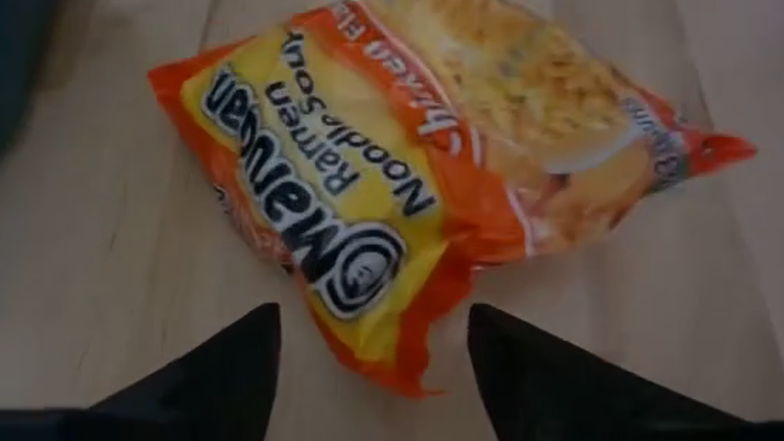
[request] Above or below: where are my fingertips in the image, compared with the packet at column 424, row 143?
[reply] Below.
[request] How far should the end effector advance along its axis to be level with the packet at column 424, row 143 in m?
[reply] 0.016 m.
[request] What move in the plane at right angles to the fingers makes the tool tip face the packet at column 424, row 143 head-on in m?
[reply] Right 0.010 m, up 0.042 m.
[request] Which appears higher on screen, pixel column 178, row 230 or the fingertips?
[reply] Pixel column 178, row 230.
